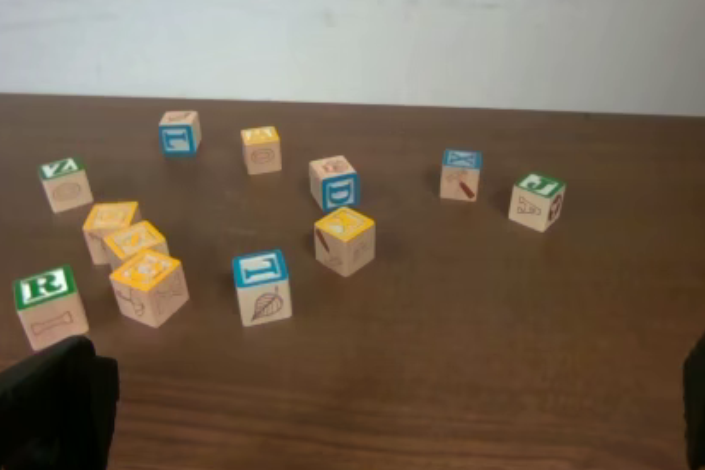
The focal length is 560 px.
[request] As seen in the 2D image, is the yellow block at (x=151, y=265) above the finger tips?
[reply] yes
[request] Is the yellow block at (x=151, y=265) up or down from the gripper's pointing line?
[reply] down
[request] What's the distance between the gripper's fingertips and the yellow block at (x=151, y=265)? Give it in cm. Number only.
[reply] 27.7
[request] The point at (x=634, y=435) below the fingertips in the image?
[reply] yes
